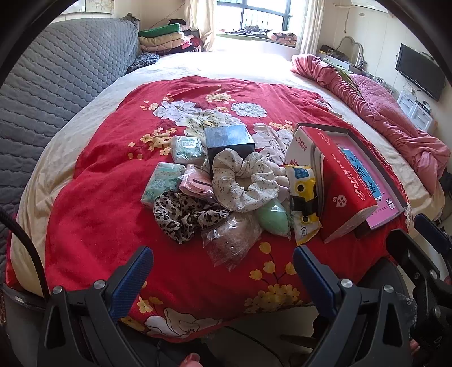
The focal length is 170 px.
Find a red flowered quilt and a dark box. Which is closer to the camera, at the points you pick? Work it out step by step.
Red flowered quilt: pixel (93, 203), depth ≈ 23.0 cm
Dark box: pixel (228, 139), depth ≈ 26.3 cm
Compare the depths: 23.0 < 26.3
Answer: red flowered quilt
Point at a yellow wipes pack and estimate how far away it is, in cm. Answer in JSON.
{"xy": [302, 203], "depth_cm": 21.0}
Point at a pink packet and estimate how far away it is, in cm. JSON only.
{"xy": [196, 180], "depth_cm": 23.3}
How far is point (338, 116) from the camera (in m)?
0.54
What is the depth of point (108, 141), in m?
0.32
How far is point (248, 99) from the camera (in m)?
0.51
